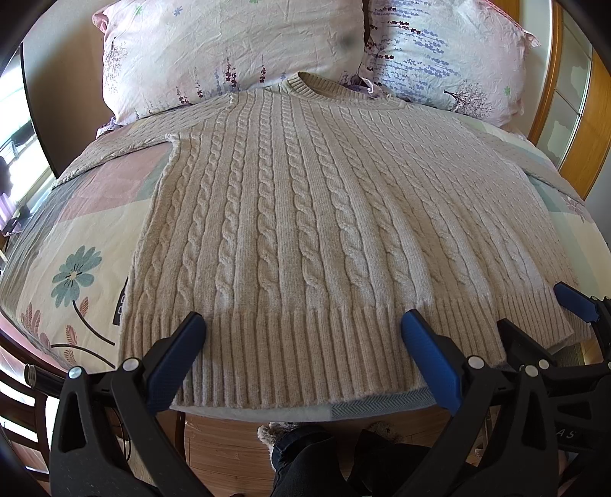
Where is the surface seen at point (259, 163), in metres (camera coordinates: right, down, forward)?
(-0.038, -0.077, 0.191)

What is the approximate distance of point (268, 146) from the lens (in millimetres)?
212

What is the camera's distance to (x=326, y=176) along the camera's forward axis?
180 millimetres

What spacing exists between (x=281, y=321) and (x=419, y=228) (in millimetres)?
112

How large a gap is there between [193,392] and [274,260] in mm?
82

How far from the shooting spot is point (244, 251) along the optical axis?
0.429ft

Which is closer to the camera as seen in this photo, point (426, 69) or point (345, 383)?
point (345, 383)

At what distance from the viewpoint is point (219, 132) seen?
0.238m

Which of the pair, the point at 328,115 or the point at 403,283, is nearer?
the point at 403,283

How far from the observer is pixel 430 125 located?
0.293m

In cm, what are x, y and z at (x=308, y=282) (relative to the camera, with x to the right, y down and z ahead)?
(0.3, 1.6, 12.1)

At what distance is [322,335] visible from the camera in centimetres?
10.5

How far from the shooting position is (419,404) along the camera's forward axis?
91 millimetres

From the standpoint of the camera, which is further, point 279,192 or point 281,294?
point 279,192

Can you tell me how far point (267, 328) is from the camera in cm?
10.6

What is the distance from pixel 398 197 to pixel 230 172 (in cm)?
13.8

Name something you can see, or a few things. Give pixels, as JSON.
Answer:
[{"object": "beige cable-knit sweater", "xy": [305, 214]}, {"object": "patchwork floral quilt", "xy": [71, 244]}]

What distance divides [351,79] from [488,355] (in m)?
0.489
